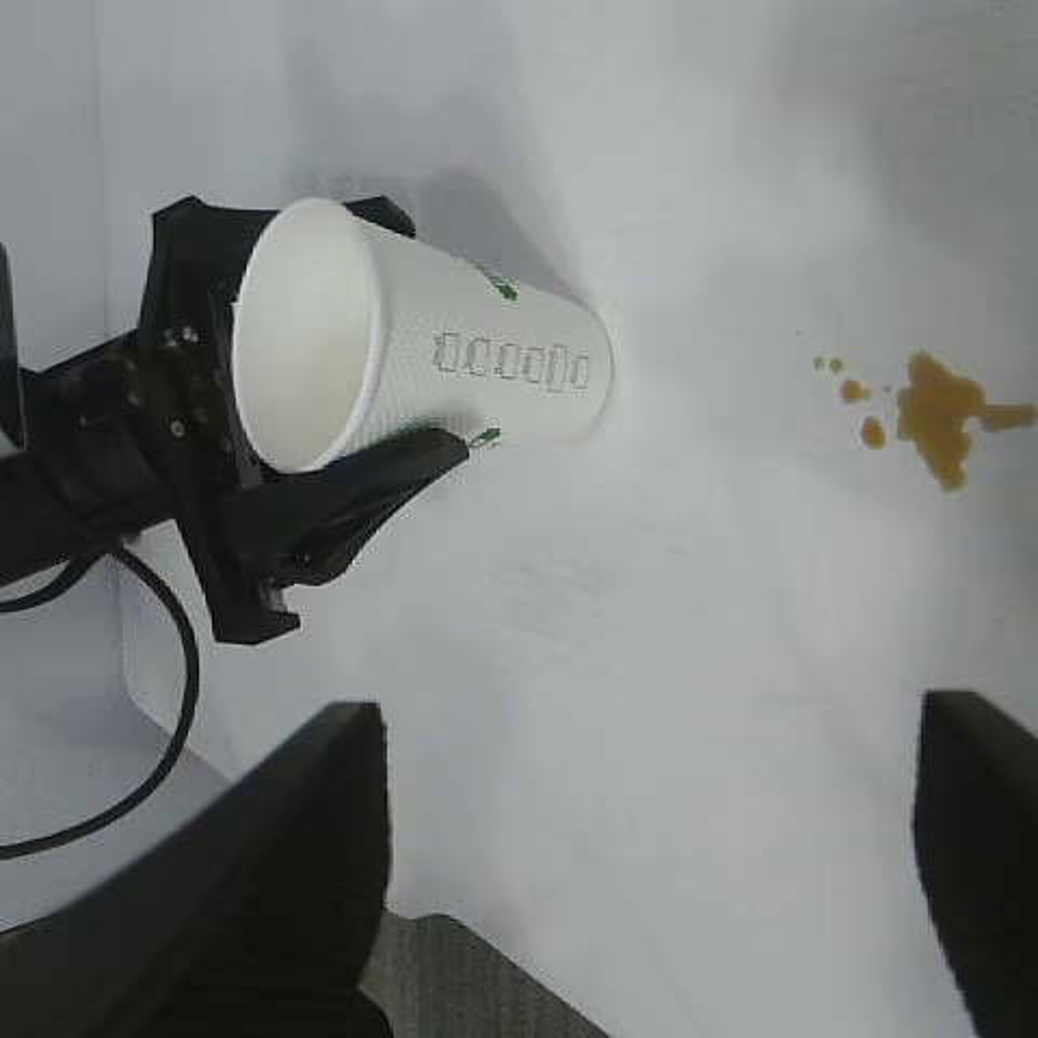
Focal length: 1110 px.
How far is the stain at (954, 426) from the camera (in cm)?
30.3
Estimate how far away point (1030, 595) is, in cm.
29.6
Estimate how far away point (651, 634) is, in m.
0.394
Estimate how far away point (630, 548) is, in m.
0.399
